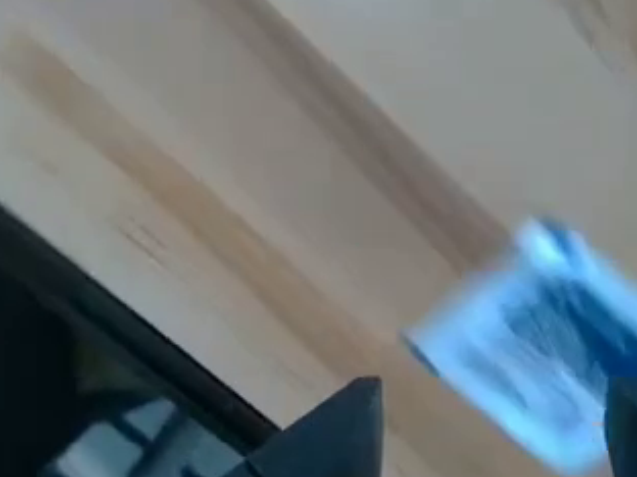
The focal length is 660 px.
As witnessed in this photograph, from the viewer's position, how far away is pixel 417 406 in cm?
17.7

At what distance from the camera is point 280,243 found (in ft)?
0.538

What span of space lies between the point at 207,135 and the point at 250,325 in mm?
54

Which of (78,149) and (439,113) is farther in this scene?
(78,149)

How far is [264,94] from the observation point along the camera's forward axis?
5.68 inches

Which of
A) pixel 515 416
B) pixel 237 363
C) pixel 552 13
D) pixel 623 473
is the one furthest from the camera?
pixel 237 363

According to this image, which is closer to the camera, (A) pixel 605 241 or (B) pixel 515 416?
(A) pixel 605 241

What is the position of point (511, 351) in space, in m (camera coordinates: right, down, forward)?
(0.047, 0.028, 0.156)

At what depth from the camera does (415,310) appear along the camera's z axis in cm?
15.9

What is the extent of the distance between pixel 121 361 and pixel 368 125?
111mm

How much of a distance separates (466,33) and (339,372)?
9.7 cm

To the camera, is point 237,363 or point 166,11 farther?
point 237,363

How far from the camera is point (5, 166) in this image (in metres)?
0.187

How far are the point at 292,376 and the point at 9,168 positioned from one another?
9.0 cm

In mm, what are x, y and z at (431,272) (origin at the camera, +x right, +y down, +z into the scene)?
(26, 8, 151)

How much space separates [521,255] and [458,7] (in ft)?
0.178

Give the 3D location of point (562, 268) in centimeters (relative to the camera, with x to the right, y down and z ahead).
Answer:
(5.3, 0.6, 13.8)

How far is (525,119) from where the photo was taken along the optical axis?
5.02 inches

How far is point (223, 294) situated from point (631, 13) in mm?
119

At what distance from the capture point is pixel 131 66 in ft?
0.506

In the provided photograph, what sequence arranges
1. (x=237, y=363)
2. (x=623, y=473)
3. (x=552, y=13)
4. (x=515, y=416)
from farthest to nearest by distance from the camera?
1. (x=237, y=363)
2. (x=515, y=416)
3. (x=552, y=13)
4. (x=623, y=473)

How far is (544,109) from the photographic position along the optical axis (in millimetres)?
125

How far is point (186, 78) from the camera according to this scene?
15.0cm
